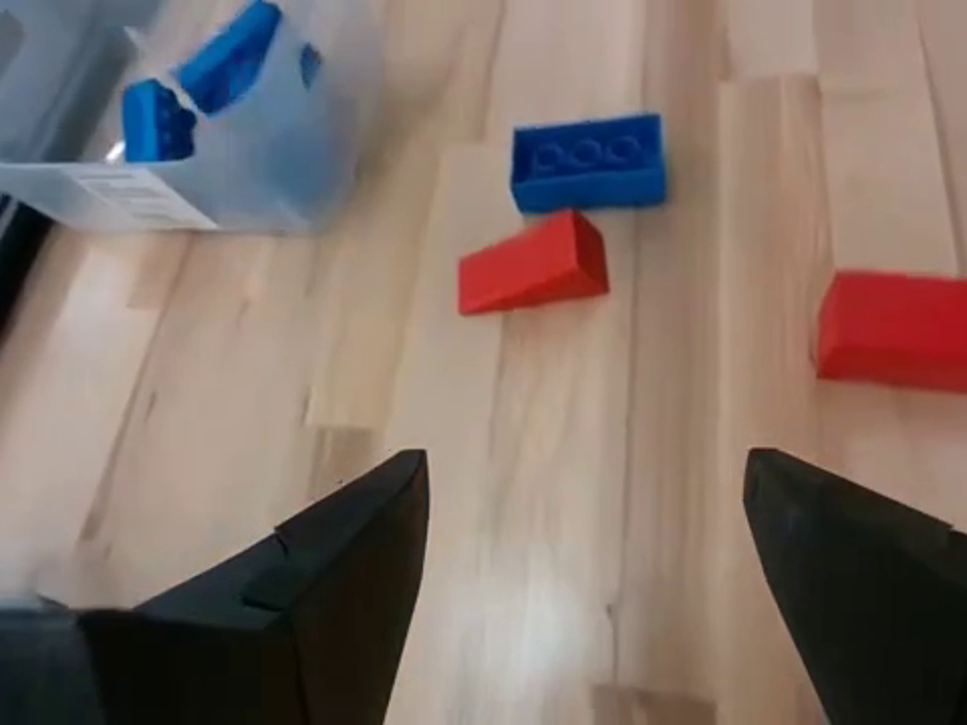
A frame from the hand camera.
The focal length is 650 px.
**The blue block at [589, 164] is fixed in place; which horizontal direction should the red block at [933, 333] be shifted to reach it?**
Left.

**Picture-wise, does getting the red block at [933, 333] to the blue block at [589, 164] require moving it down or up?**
Up.

